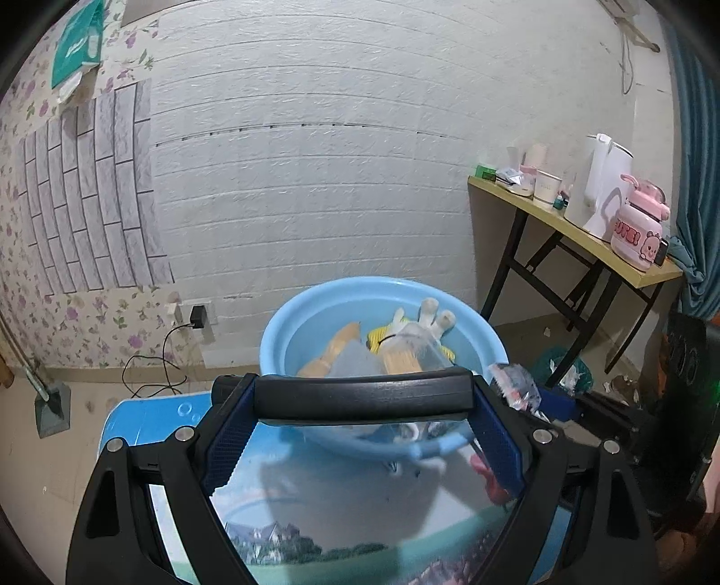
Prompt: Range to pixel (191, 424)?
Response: Approx. 25.9 centimetres

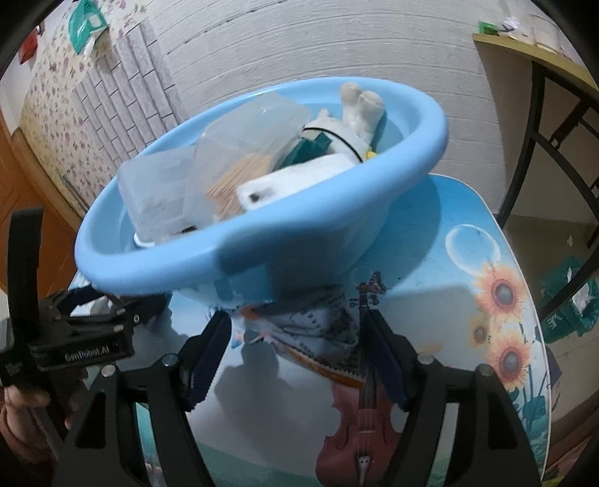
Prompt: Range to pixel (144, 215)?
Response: Approx. 10.8 centimetres

